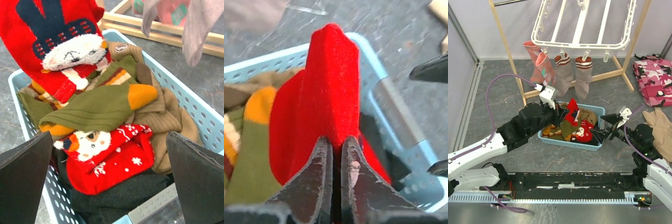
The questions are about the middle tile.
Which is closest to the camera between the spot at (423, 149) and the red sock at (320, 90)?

the red sock at (320, 90)

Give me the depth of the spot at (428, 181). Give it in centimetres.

35.8 centimetres

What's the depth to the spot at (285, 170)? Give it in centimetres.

16.6 centimetres

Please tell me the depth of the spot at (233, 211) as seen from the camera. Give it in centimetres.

3.4 centimetres

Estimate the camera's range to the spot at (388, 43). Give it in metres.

0.503 metres

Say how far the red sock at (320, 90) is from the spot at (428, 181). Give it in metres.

0.253 metres

